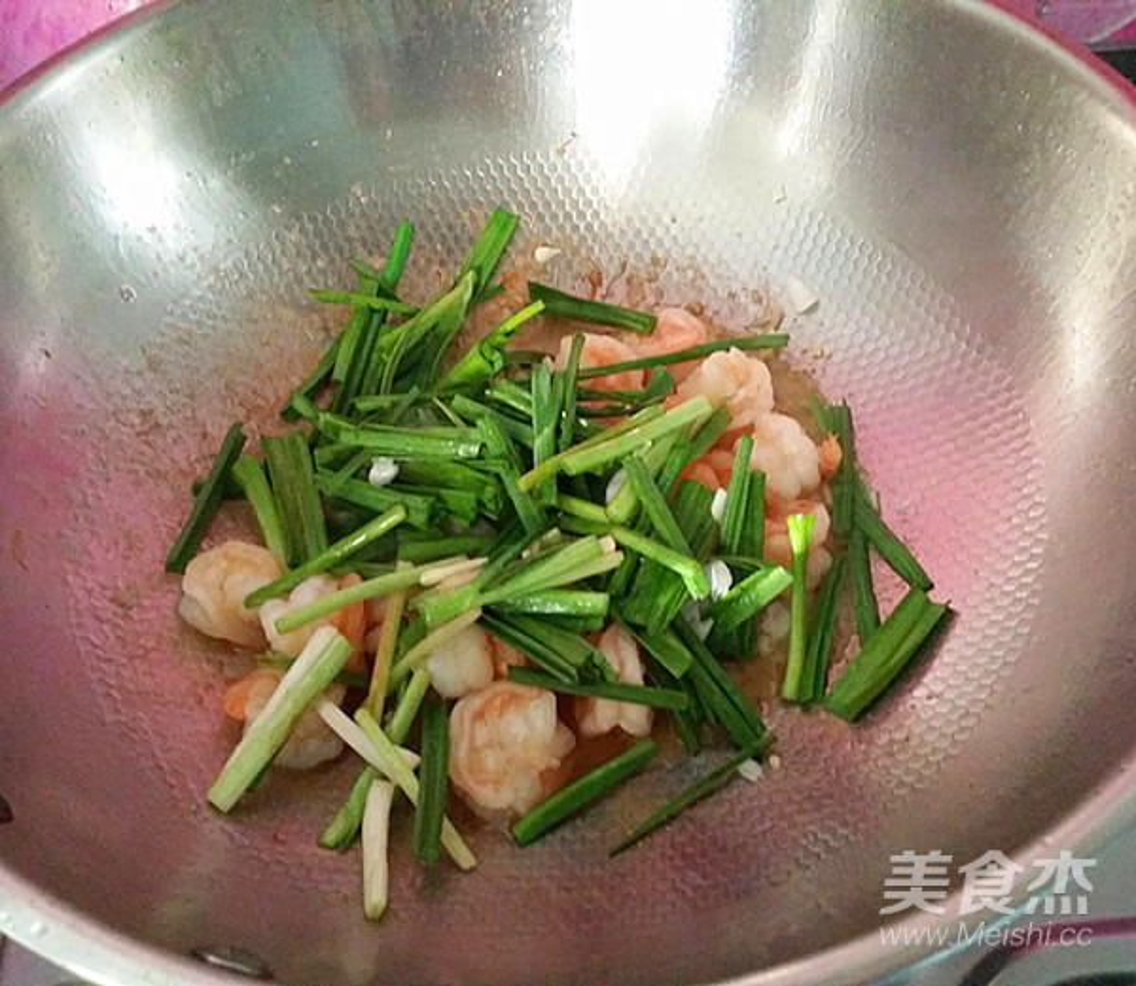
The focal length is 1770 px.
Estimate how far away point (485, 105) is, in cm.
55.6
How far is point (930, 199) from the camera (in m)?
0.515
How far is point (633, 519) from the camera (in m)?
0.475
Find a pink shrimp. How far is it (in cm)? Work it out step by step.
Position in the image: (506, 748)
Endpoints: (491, 814), (521, 686)
Span in pixels = √((521 - 491)² + (814 - 686)²) = 131 px
True span ≈ 3.3 cm
Distance from the camera = focal length × true span / span in pixels = 1770 × 3.3 / 131 = 44.6 cm
